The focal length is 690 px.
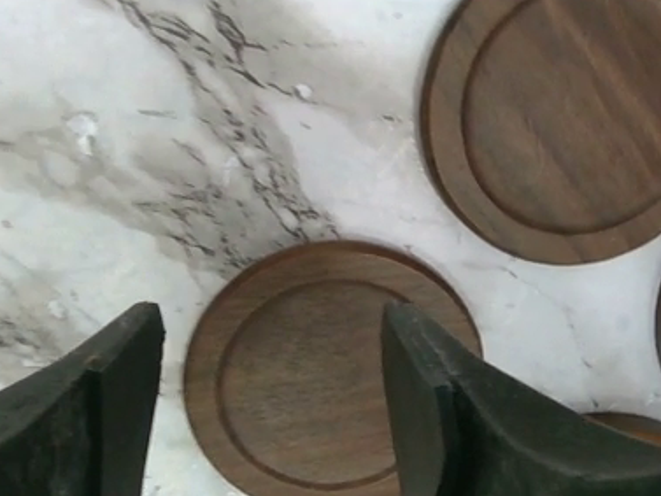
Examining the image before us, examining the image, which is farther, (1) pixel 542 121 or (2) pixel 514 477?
(1) pixel 542 121

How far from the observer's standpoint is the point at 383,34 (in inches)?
7.20

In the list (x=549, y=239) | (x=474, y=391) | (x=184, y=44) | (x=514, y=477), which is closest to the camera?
(x=514, y=477)

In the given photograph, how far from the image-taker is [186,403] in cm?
20.4

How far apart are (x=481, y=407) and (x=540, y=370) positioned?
0.460 feet

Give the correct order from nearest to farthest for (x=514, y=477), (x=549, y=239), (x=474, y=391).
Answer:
(x=514, y=477), (x=474, y=391), (x=549, y=239)

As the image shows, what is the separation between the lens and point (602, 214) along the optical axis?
19.8cm

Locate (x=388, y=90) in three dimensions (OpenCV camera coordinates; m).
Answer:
(0.016, -0.043, 0.187)

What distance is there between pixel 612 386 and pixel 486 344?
1.79 inches

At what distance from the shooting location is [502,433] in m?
0.08

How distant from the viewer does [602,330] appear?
0.712 ft

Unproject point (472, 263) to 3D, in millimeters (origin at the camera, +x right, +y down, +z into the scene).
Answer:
(42, 5, 205)

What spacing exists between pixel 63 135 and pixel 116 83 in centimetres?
2.0

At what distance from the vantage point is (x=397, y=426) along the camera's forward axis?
13.8 cm

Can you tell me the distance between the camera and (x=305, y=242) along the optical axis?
19.8 cm

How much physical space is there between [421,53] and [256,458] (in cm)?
12.8

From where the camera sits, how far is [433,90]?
0.18 meters

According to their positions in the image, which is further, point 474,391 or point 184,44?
point 184,44

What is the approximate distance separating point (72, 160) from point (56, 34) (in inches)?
1.30

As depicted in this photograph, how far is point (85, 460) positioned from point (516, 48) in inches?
5.72

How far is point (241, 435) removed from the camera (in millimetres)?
208

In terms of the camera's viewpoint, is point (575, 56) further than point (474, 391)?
Yes

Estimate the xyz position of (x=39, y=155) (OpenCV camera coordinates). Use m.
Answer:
(-0.079, -0.025, 0.183)
